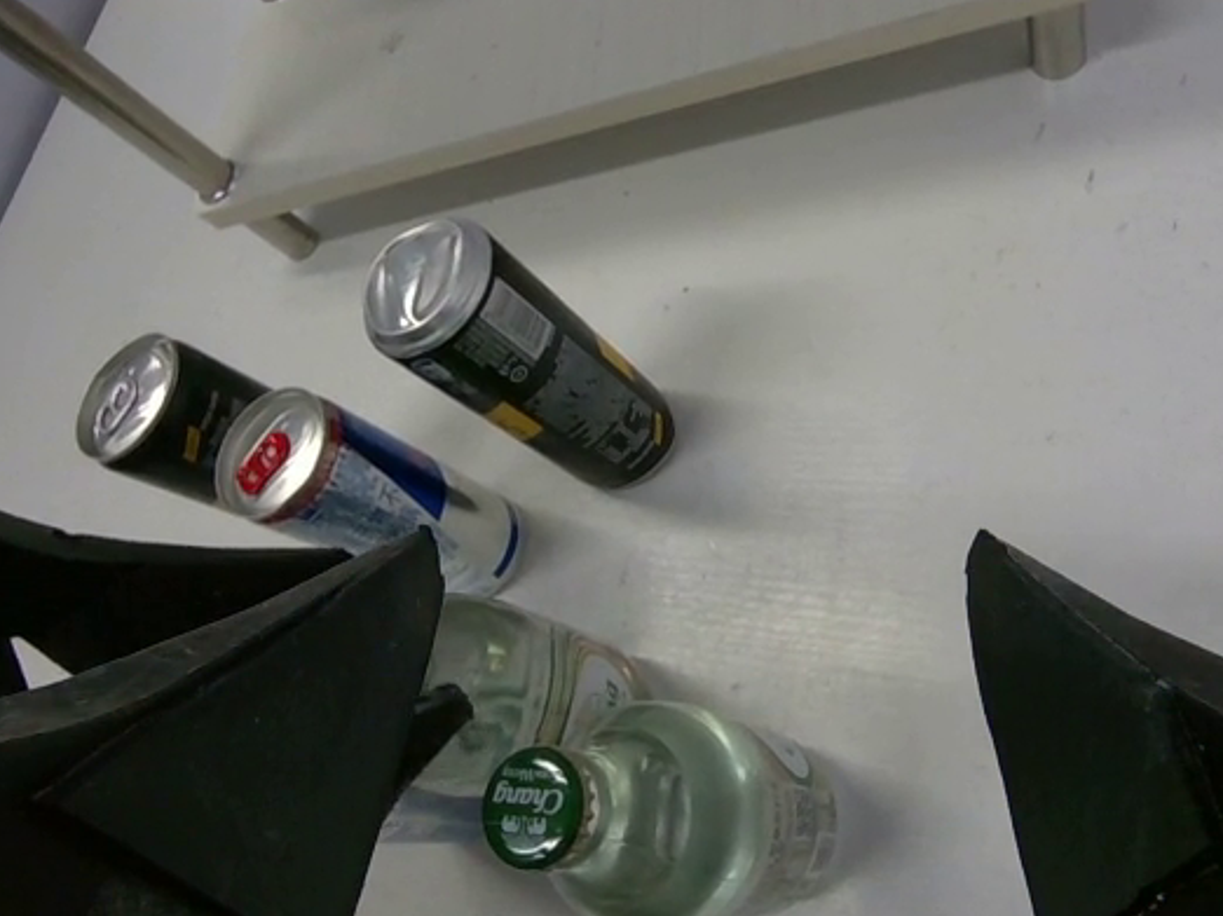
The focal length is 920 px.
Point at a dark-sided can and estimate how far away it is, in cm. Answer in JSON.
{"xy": [162, 404], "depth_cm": 34.6}
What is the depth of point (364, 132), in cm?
49.7
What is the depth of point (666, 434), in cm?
42.0
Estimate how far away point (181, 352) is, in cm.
35.6
